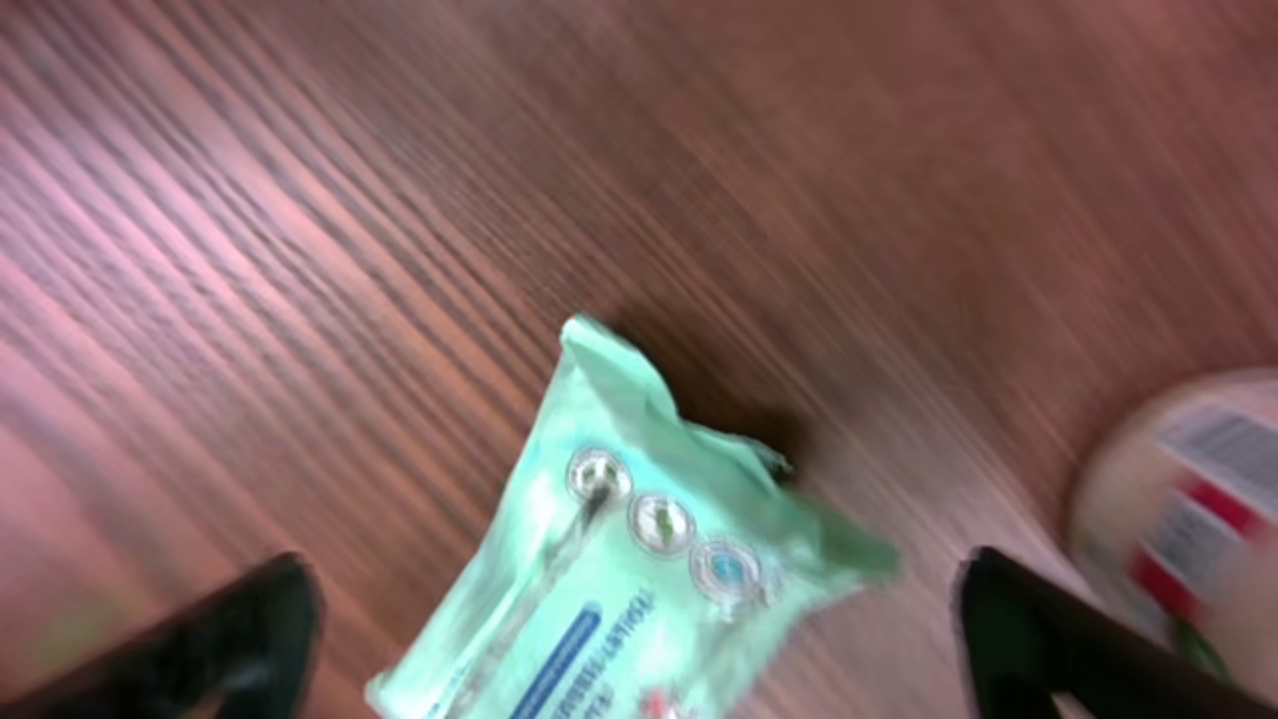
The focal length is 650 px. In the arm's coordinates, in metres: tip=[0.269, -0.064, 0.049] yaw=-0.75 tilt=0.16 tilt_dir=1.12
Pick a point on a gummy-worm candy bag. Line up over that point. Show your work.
Gummy-worm candy bag: at (645, 576)
Spot straight below the gripper: (646, 474)
Offset right in the image ≈ 0.001 m
Offset up in the image ≈ -0.023 m
Image right, in the arm's axes = (cos(yaw), sin(yaw)) = (cos(-0.75), sin(-0.75)) = (0.732, -0.682)
Image up, in the arm's axes = (-sin(yaw), cos(yaw)) = (0.682, 0.732)
Move = offset right * image right + offset up * image up = 0.001 * (0.732, -0.682) + (-0.023) * (0.682, 0.732) = (-0.015, -0.018) m
Goal = tip + move = (0.269, -0.064) + (-0.015, -0.018) = (0.254, -0.082) m
Distance to move = sqrt((-0.015)^2 + (-0.018)^2) = 0.023 m
Lined up already (within 0.02 m)? 0.023 >= 0.02, so no
